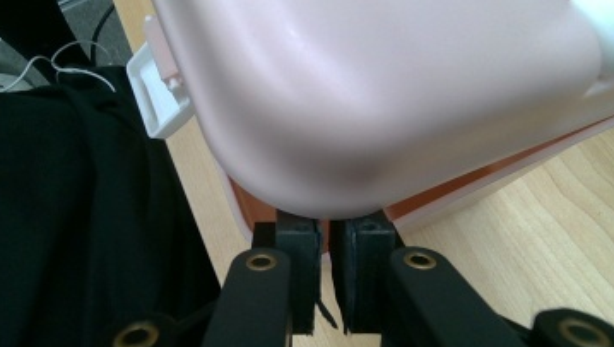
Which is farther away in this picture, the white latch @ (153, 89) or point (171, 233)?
That's point (171, 233).

